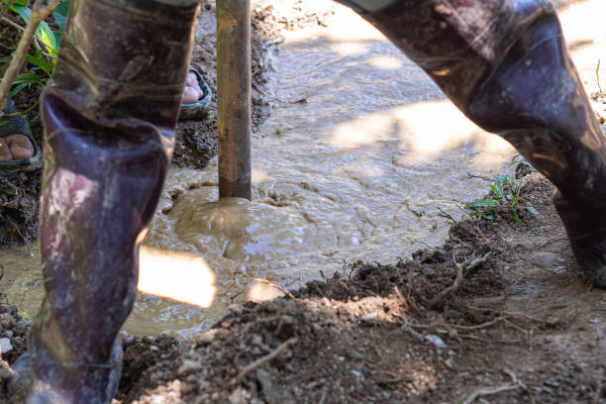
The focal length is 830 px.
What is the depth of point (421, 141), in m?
1.894
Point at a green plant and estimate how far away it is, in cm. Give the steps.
Position in the image: (500, 197)
Edge pixels: (465, 208), (518, 195)
Apparent span = √((518 - 465)² + (208 - 195)²) = 55 px
Actual span ≈ 10.1 cm
Distance = focal length × actual span / apparent span = 830 × 10.1 / 55 = 152.4 cm
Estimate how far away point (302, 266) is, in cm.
148.1
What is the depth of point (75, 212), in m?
0.989
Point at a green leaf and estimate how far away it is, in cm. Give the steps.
Position in the image: (41, 31)
Edge pixels: (19, 6), (55, 55)
Apparent span = √((55 - 19)² + (55 - 6)²) = 61 px
Actual span ≈ 11.4 cm
Distance = focal length × actual span / apparent span = 830 × 11.4 / 61 = 155.1 cm
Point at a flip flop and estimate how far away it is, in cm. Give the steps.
Position in the image: (199, 104)
Edge pixels: (192, 119), (201, 74)
Apparent span = √((201 - 192)² + (119 - 74)²) = 46 px
Actual span ≈ 10.2 cm
Distance = focal length × actual span / apparent span = 830 × 10.2 / 46 = 184.0 cm
